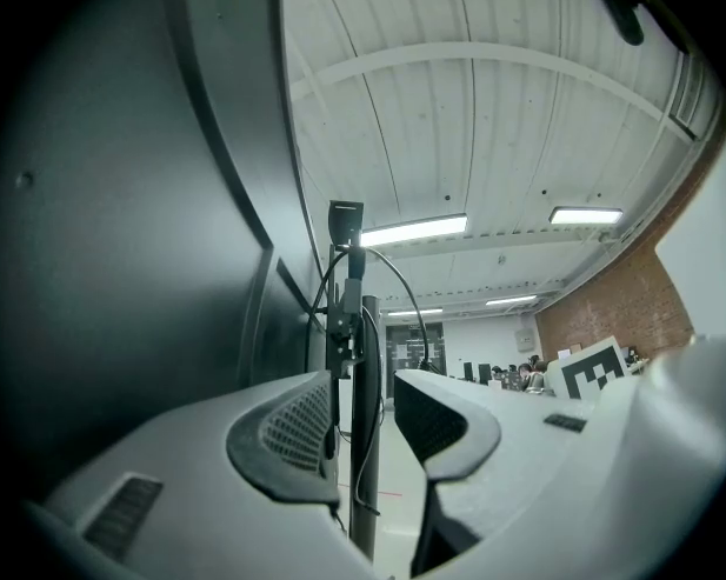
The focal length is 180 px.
Query: Find the distance between the spot at (411, 124) and the camera. (Unit: inches) Round it. Leave out the unit.
Result: 40
Query: The spot at (274, 306) is how far from the camera? (Unit: inches) Round it. Leave out the unit.
Result: 7
Query: Which is at less depth: the spot at (288, 364) or the spot at (459, 345)?
Result: spot at (288, 364)
Query: Need depth of the spot at (285, 177) from the camera. (Unit: inches) Round it. Leave out the unit.
Result: 7
Query: how much farther is the spot at (471, 355) compared to the spot at (254, 361)
(Unit: inches) Round it. Leave out the unit.
Result: 155
Query: Straight-line distance, the spot at (411, 124) to the spot at (471, 355)? (Unit: inches) Round it. Leave out the unit.
Result: 193
